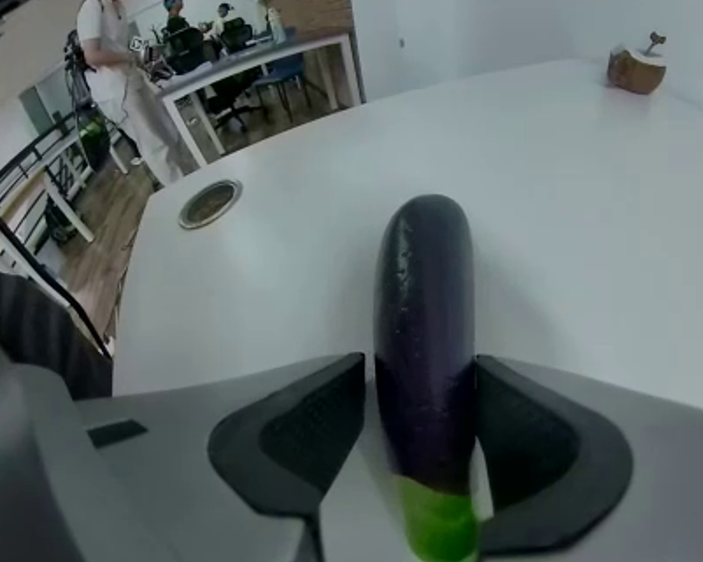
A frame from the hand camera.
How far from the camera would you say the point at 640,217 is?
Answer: 0.114 meters
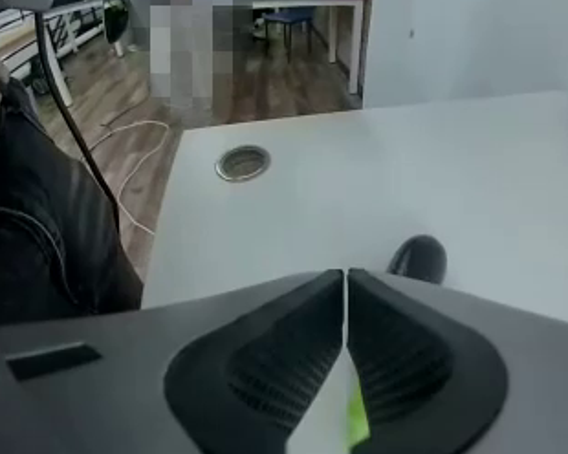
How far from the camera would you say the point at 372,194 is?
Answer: 0.297 meters
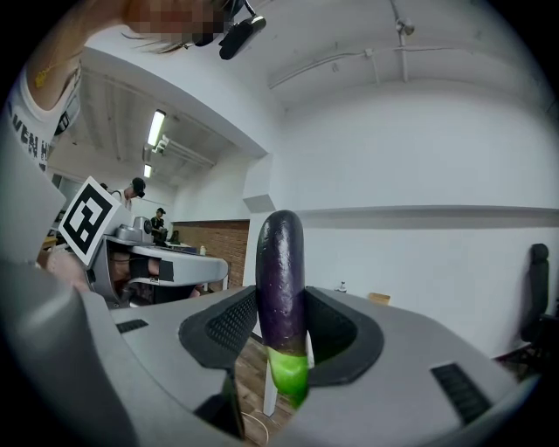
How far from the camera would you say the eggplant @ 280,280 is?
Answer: 0.094 meters
